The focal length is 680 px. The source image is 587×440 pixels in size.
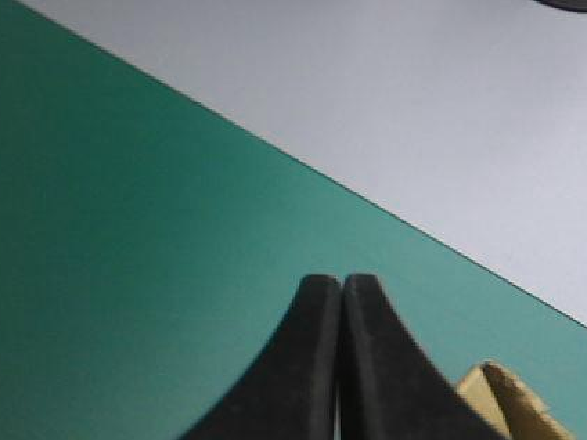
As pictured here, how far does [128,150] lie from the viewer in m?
0.623

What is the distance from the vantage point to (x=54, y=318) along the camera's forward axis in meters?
0.531

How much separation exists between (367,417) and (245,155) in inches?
22.33

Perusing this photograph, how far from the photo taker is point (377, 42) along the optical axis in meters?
1.949

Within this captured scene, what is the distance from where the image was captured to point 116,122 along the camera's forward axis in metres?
0.638

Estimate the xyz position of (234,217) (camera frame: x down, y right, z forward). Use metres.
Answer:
(-0.002, -0.051, 0.599)

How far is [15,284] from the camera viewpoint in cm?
54.2

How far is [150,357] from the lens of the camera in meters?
0.524

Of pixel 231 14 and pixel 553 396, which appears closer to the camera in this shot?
pixel 553 396

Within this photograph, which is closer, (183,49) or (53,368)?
(53,368)

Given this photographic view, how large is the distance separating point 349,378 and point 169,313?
18.15 inches

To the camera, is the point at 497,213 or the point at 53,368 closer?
the point at 53,368

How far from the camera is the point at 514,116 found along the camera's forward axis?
6.046ft

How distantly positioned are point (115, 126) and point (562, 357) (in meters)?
0.437

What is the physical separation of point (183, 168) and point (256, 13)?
57.22 inches

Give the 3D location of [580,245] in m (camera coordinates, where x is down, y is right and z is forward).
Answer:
(0.062, 0.689, 1.630)

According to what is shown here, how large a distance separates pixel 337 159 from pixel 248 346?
1.187 metres

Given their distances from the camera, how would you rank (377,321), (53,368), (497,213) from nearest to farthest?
(377,321)
(53,368)
(497,213)

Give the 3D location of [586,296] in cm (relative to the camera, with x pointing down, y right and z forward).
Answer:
(17.3, 66.3, 155.1)

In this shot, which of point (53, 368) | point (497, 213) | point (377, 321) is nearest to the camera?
point (377, 321)

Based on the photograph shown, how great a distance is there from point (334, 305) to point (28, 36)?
66.3 centimetres

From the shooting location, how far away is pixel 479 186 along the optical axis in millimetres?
1694

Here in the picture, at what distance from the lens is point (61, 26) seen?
69.3cm
